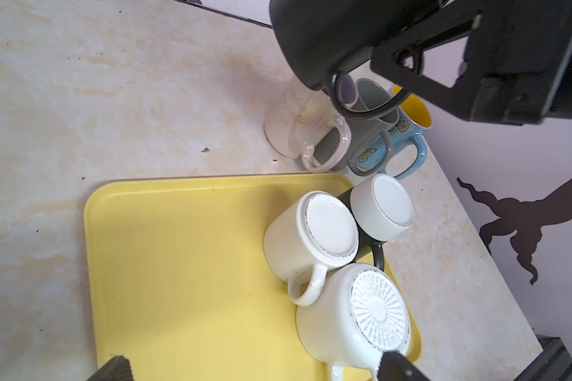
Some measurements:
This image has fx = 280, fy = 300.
Please identify whether the blue mug at x=413, y=124 or the cream mug at x=353, y=325 is closer to the gripper's fingertips. Answer in JSON.
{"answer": "cream mug"}

in the photo, which way should the gripper shift sideways to get out of the way of the yellow tray at x=193, y=308? Answer in JSON.
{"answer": "right"}

Is the yellow tray at x=193, y=308 at a smaller or larger distance from the camera than the blue mug at x=413, y=124? Say closer or farther. Answer in JSON.
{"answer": "closer"}

From what you can see on screen, is the blue mug at x=413, y=124 up or down from the yellow tray at x=193, y=308? Answer in JSON.
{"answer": "up"}

